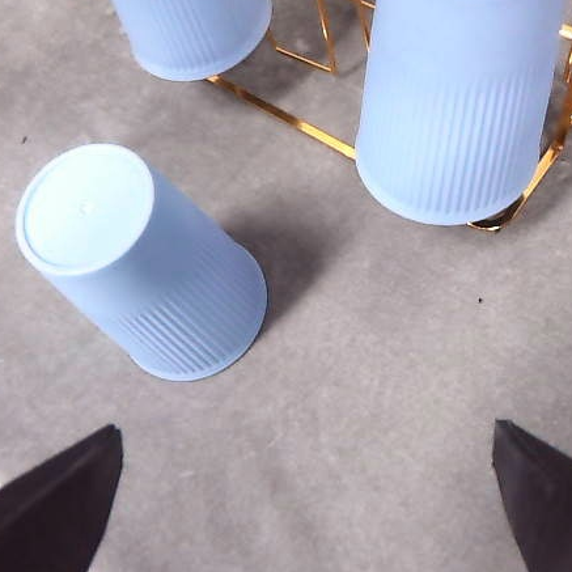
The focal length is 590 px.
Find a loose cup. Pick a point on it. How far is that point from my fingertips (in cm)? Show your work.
Where the fingertips would meet: at (312, 442), depth ~ 12.3 cm
Loose cup: at (134, 257), depth ~ 21.6 cm
Ahead = object depth - fingertip depth = 21.6 - 12.3 = 9.3 cm
Right of the fingertips ~ -6.4 cm
Down from the fingertips ~ -4.6 cm
Total distance = sqrt(ahead**2 + right**2 + down**2) = sqrt(9.3**2 + (-6.4)**2 + (-4.6)**2) = 12.2 cm
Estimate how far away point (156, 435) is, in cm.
29.6
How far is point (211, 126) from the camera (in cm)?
35.9
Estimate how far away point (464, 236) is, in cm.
30.1
